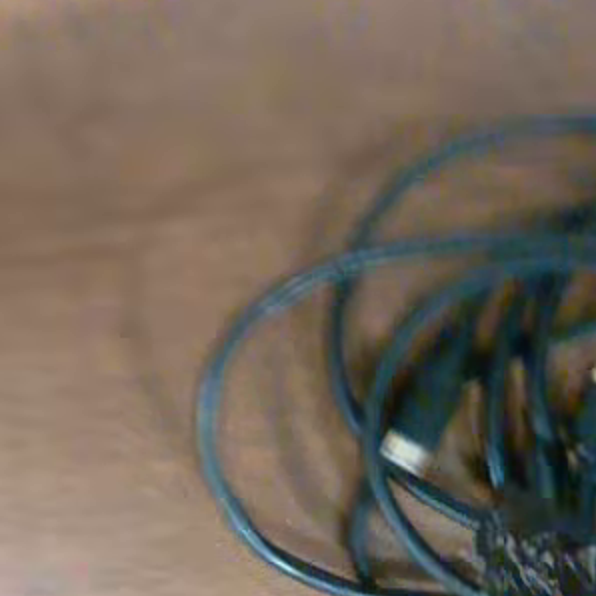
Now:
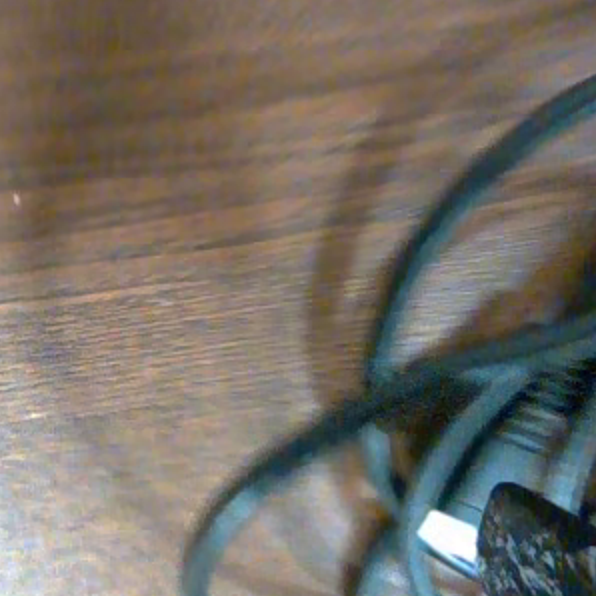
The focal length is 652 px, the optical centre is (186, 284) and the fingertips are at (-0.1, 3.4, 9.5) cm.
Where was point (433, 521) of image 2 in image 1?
[388, 439]
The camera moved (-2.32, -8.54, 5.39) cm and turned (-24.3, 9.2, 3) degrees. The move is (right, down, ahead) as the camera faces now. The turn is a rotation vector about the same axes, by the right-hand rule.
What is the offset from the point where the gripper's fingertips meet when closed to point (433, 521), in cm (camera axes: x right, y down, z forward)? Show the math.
In image 1: (388, 439)
Lens distortion: small
With the camera's turn undone = (388, 439) rotated by (24.3, -9.2, -3) degrees = (276, 149)
Disparity in y = 149 - 521 = -372 px
Pixels from centre = 149 - 284 = -135 px
Depth = (focal length * move down - pixels from centre * move ahead) / disparity = (652 * (-8.54) - (-135) * 5.39) / (-372) = (-5568.08 - (-727.65)) / (-372) = -4840.43 / (-372) = 13.0 cm
Right of the camera = (x - centre x) * depth / focal length = (433 - 186) * 13.0 / 652 = 4.9 cm
Down from the camera = (y - centre y) * depth / focal length = (521 - 284) * 13.0 / 652 = 4.7 cm
Offset = (right, down, depth) - fingertips = (4.9, 4.7, 13.0) - (-0.1, 3.4, 9.5) = (5.0, 1.3, 3.5) cm
If I closed now, would that point be between the fingertips? no
